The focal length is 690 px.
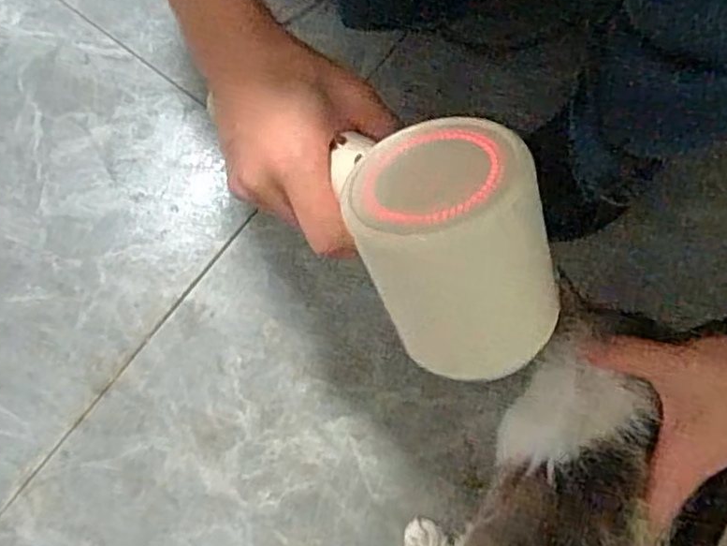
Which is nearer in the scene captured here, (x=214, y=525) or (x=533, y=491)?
(x=533, y=491)

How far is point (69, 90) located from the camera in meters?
0.583

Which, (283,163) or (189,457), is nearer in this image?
(283,163)

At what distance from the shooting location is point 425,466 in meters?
0.529

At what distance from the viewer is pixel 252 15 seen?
323mm

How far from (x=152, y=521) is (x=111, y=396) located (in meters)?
0.096

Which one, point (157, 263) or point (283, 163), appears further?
point (157, 263)

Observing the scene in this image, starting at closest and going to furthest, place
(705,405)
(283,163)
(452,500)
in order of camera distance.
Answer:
(283,163)
(705,405)
(452,500)

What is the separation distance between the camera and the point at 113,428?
1.746ft

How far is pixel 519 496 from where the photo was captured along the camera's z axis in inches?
14.90

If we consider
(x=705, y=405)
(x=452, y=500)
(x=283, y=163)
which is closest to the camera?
(x=283, y=163)

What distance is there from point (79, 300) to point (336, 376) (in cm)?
21.4

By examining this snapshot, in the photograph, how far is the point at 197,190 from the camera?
0.568 m

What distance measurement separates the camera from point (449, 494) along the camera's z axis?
52.1 centimetres

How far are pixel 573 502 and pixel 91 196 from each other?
0.429 m

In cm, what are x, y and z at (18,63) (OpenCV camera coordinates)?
(-30.8, -18.8, 58.9)

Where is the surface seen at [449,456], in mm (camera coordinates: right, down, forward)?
(64, 134, 529)

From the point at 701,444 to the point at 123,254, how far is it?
0.426m

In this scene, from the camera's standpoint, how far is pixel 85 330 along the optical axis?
0.543m

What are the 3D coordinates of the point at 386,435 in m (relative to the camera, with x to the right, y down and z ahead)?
(0.017, 0.121, 0.536)

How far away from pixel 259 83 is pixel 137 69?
1.070 feet

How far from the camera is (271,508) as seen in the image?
1.716 feet
